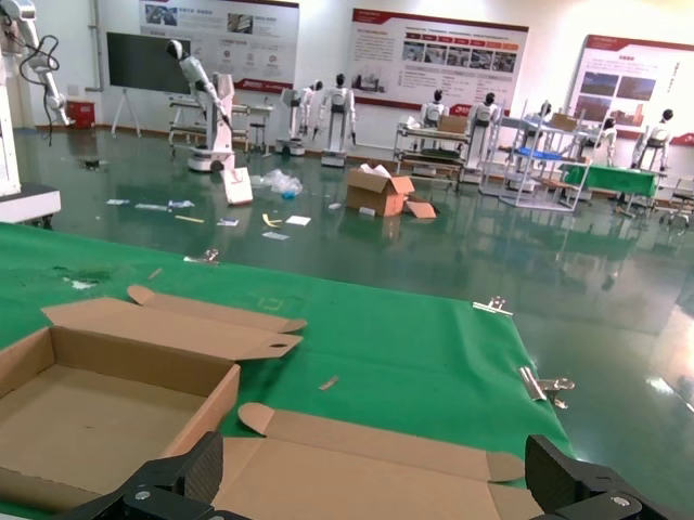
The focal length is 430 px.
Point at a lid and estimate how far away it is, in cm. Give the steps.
Location: (110, 316)
Endpoints: (55, 306), (287, 351)
Size in the image = √((287 - 55)² + (351 - 306)²) = 236 px
Actual size ≈ 32.1 cm
Distance = focal length × actual size / size in the image = 430 × 32.1 / 236 = 58.5 cm
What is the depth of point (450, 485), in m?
0.414
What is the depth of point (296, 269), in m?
2.949
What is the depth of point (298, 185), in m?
5.401
